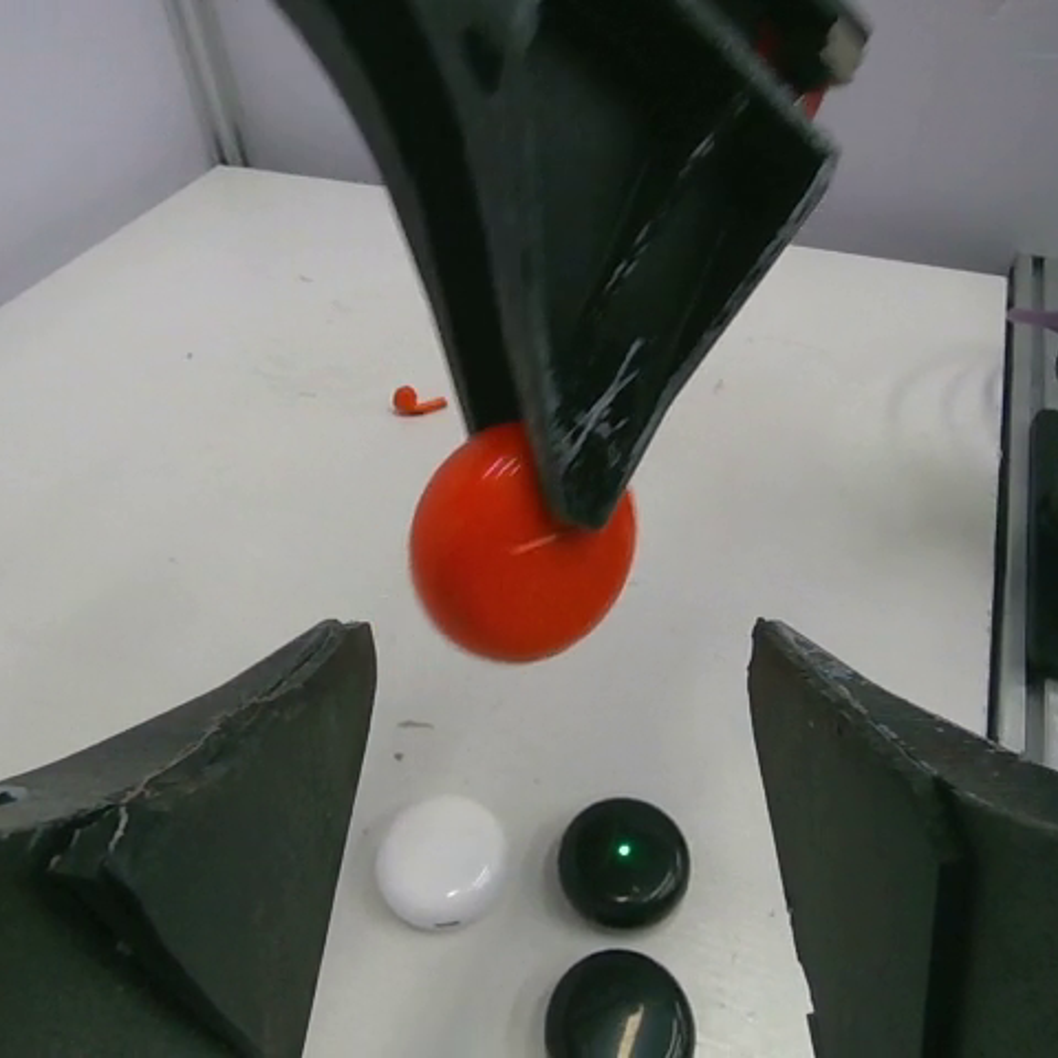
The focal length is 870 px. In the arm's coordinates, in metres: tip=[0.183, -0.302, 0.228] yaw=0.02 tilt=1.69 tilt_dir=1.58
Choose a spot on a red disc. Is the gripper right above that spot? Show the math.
Red disc: at (514, 583)
Going straight down, the gripper lands at: (580, 1017)
Error right in the image ≈ -0.008 m
Error up in the image ≈ 0.015 m
Image right, in the arm's axes = (cos(yaw), sin(yaw)) = (cos(0.02), sin(0.02)) = (1.000, 0.020)
Image up, in the arm's axes = (-sin(yaw), cos(yaw)) = (-0.020, 1.000)
Move = error right * image right + error up * image up = -0.008 * (1.000, 0.020) + 0.015 * (-0.020, 1.000) = (-0.008, 0.015) m
New position = tip + move = (0.183, -0.302) + (-0.008, 0.015) = (0.175, -0.287) m
Length of the move = sqrt((-0.008)^2 + 0.015^2) = 0.017 m
Lined up (within 0.02 m)? 0.017 < 0.02, so yes
